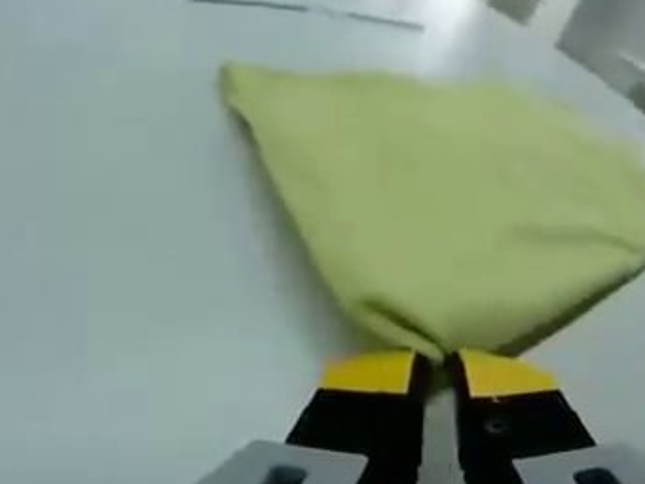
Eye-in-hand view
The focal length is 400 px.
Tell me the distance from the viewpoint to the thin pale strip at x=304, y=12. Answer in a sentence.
The range from the camera to the thin pale strip at x=304, y=12 is 14.8 in.

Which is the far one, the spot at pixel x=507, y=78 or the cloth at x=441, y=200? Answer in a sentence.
Ranking the spot at pixel x=507, y=78 and the cloth at x=441, y=200 by depth, the farther comes out as the spot at pixel x=507, y=78.

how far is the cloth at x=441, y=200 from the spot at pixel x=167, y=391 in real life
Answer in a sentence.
The spot at pixel x=167, y=391 and the cloth at x=441, y=200 sit about 5.9 in from each other.

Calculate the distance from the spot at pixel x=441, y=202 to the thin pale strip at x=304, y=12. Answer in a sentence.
The direct distance between the spot at pixel x=441, y=202 and the thin pale strip at x=304, y=12 works out to 11.7 in.

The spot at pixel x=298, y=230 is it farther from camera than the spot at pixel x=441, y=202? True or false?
False.

